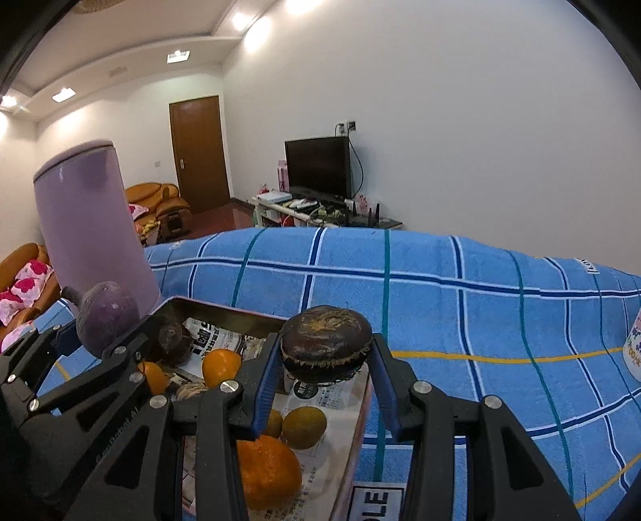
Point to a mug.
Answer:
[633,344]

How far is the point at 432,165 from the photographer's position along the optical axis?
117.2 centimetres

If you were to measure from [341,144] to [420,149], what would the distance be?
1.773 ft

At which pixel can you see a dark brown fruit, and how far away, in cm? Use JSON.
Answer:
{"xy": [325, 343], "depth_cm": 10.0}

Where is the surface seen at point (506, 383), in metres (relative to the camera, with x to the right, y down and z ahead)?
(0.155, 0.092, 0.152)

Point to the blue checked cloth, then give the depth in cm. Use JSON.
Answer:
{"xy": [440, 288], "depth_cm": 22.9}

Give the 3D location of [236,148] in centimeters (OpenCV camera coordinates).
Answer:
(-136.3, -199.8, 329.7)

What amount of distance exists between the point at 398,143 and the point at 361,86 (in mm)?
507

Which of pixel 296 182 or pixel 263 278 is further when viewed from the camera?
pixel 296 182

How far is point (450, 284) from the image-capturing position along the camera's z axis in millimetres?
228

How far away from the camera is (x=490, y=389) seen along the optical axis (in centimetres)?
15.1

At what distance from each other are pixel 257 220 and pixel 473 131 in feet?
7.093

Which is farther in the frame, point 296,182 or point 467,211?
point 296,182

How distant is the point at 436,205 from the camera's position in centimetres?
125.2

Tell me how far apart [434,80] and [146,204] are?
3554 millimetres

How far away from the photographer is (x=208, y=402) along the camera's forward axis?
63 millimetres

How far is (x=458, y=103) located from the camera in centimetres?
87.8

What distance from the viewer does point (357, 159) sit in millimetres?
1586

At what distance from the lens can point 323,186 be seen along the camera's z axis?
5.852ft

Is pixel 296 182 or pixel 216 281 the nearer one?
pixel 216 281
